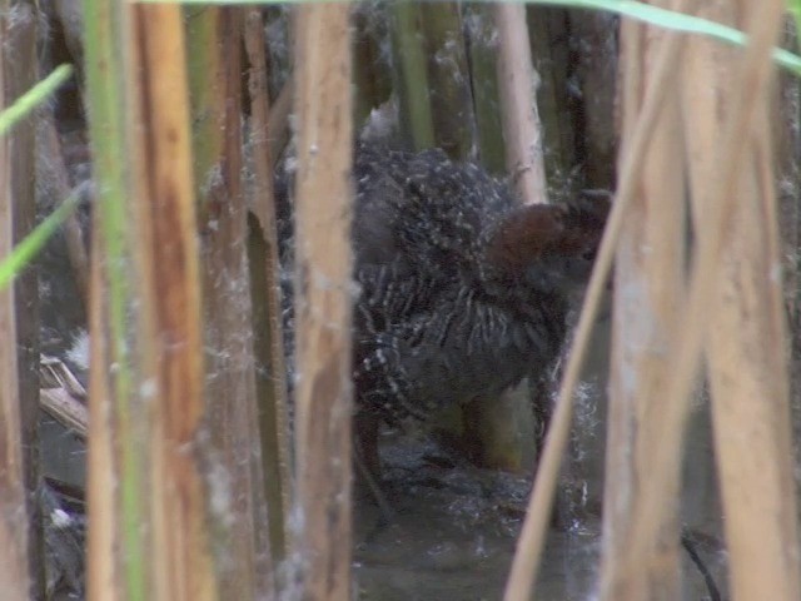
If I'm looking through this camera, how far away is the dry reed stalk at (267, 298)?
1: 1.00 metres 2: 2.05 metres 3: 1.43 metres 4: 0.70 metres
4

